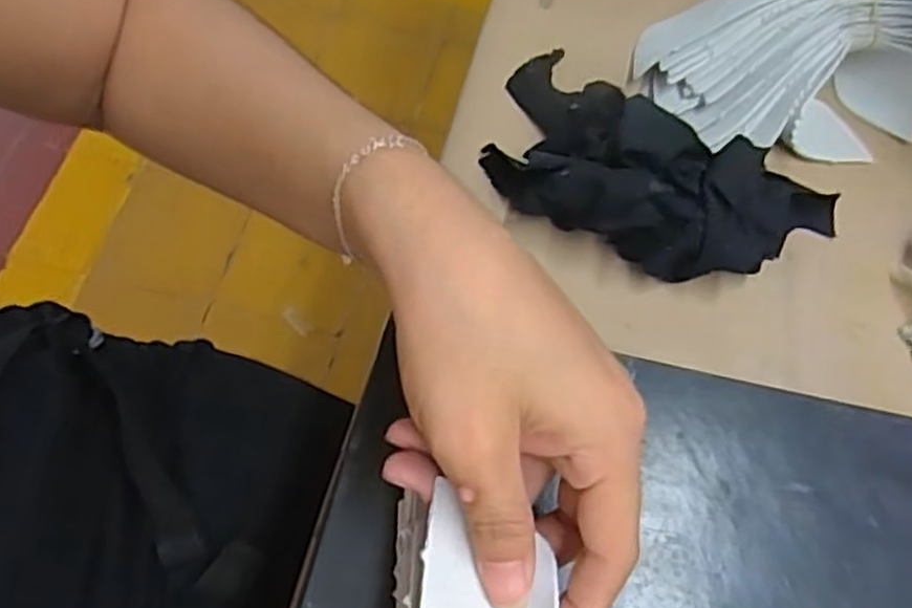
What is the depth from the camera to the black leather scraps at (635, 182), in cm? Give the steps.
Edges: (507, 77), (835, 237)
Real span across the line of sight ≈ 17.4 cm
Span in the image = √((835 - 507)² + (237 - 77)²) = 365 px
Focal length ≈ 780 px
Depth = focal length × real span / span in the image = 780 × 17.4 / 365 = 37.2 cm
